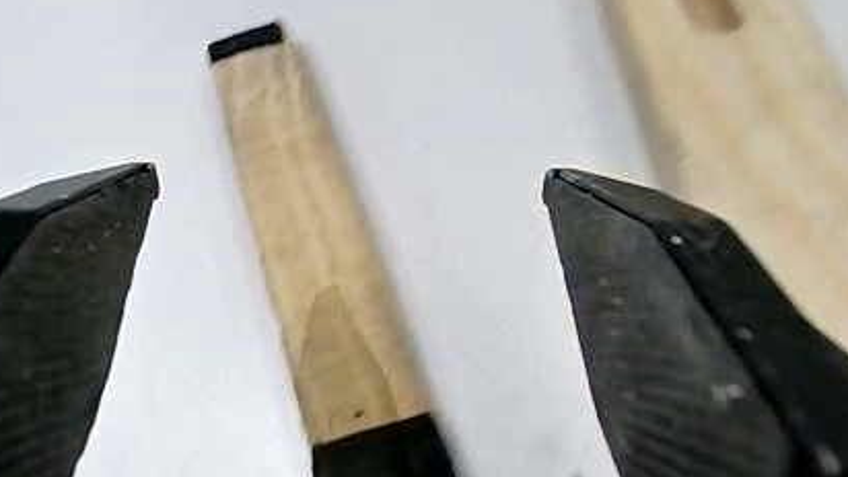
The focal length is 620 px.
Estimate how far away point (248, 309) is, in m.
0.155
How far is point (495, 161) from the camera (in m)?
0.161
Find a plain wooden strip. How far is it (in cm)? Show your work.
Location: (760, 136)
Edges: (663, 179), (843, 83)
Apparent size = √((843 - 663)² + (179 - 83)²) = 204 px
Physical size ≈ 4.5 cm
Depth = focal length × physical size / apparent size = 620 × 4.5 / 204 = 13.7 cm
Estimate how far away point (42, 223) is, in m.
0.070
